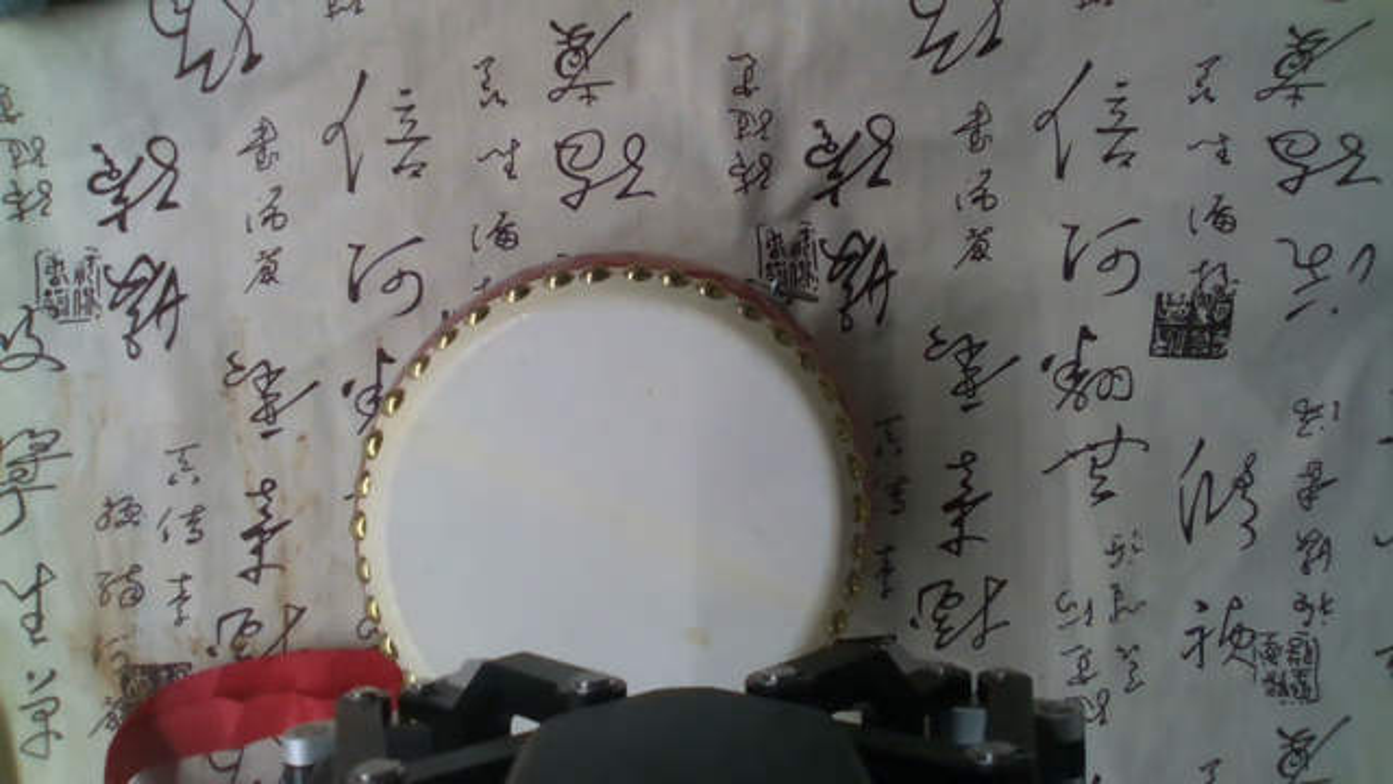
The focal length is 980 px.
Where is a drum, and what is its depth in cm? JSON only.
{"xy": [612, 508], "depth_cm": 29.6}
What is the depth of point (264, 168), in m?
0.403
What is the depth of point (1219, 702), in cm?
41.7
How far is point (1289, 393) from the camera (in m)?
0.410
